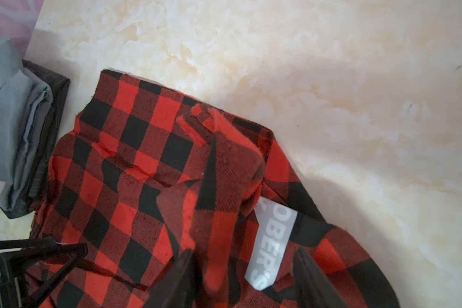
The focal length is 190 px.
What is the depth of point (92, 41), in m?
0.329
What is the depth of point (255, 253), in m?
0.188
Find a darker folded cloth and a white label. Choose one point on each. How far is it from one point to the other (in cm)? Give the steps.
Darker folded cloth: at (53, 110), depth ~ 32.0 cm
White label: at (272, 245), depth ~ 18.1 cm
Difference in the image plane ~ 37.0 cm
Depth difference = 32.0 - 18.1 = 13.9 cm
Total distance = sqrt(difference in the image plane**2 + depth difference**2) = sqrt(37.0**2 + 13.9**2) = 39.5 cm
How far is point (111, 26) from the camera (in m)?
0.318
